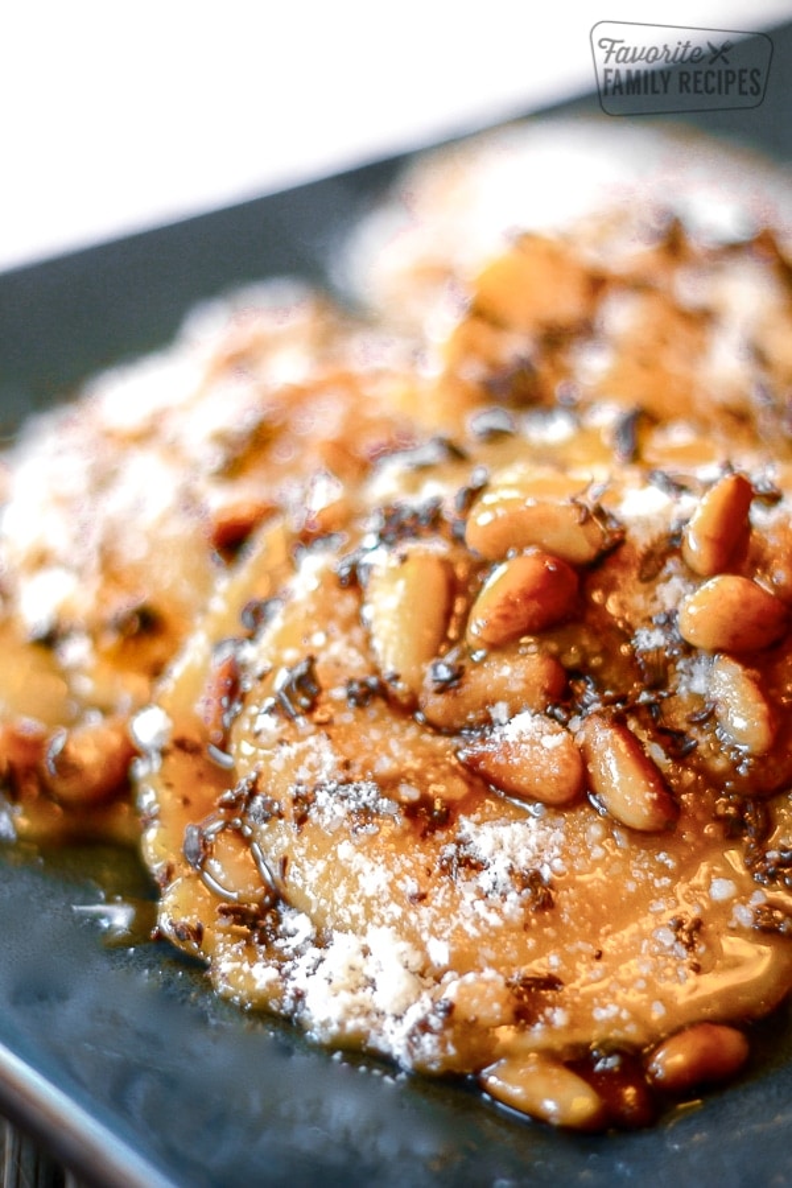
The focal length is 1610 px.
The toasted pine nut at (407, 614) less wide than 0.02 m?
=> Yes.
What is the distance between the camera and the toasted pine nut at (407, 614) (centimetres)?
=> 13.6
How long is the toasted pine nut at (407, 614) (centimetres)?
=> 1.2
